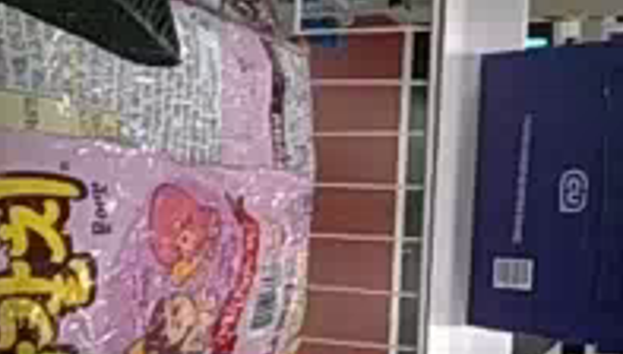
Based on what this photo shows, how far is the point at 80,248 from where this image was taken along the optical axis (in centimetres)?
19.8

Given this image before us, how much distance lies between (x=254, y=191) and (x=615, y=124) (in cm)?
97.8

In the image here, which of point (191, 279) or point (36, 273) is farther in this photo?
point (191, 279)

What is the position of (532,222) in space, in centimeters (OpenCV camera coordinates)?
(38.2, 7.8, 114.5)

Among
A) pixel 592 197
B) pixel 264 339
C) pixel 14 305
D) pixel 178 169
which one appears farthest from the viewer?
pixel 592 197

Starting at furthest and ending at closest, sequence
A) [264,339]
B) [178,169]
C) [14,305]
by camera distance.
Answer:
[264,339], [178,169], [14,305]

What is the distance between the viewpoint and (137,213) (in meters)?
0.21

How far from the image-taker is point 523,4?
155.6 centimetres

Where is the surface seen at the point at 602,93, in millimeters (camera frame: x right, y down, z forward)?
(491, -145, 1109)

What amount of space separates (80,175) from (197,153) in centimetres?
5.0

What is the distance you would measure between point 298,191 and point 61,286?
12.4cm

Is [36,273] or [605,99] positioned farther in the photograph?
[605,99]

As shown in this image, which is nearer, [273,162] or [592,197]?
[273,162]

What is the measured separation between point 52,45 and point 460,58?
3.330ft

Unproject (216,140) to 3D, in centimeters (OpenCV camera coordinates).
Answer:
(-3.2, -1.2, 25.3)

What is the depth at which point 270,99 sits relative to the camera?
0.28m

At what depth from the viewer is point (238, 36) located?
0.897 ft

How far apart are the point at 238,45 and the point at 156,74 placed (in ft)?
0.16

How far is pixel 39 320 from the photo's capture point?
189 mm

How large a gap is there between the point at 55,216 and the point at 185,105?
64 millimetres

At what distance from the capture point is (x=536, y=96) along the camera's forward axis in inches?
46.21

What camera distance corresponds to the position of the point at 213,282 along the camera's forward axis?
248 millimetres

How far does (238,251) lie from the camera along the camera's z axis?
259 millimetres
